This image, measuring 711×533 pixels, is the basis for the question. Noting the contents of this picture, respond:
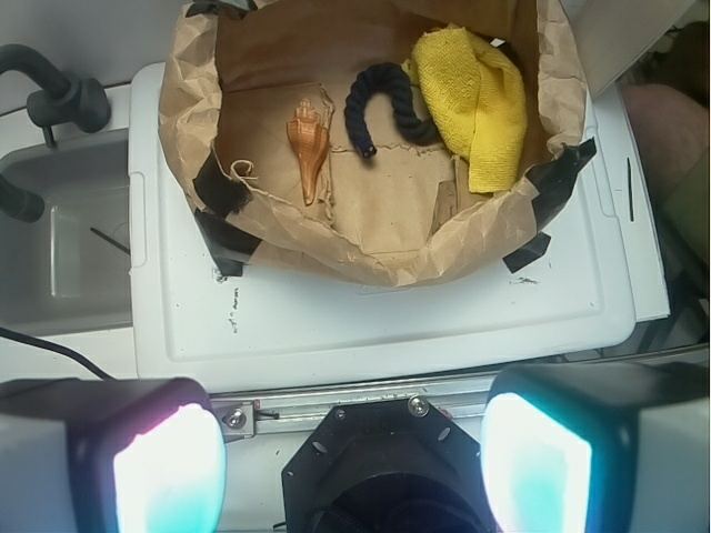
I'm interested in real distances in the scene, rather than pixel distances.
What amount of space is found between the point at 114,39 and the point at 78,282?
0.733 feet

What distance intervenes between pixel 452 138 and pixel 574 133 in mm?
114

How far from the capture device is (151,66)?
0.326m

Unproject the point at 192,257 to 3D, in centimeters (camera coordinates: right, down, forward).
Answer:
(-12.3, -1.3, 30.8)

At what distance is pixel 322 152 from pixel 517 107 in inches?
5.93

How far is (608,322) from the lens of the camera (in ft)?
0.943

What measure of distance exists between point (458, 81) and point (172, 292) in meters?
0.282

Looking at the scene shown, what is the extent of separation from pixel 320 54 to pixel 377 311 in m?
0.219

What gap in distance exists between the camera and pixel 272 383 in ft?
0.970

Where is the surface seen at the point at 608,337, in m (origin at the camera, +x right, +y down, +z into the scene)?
(0.222, 0.053, 0.287)

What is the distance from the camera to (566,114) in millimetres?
188

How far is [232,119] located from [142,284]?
16.3 cm

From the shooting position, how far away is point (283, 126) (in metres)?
0.312

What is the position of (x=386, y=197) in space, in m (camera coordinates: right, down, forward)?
(0.040, -0.062, 0.303)

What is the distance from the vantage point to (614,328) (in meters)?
0.287

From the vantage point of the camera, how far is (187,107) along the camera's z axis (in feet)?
0.679

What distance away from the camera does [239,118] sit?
1.034 ft

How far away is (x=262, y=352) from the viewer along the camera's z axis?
0.980 ft
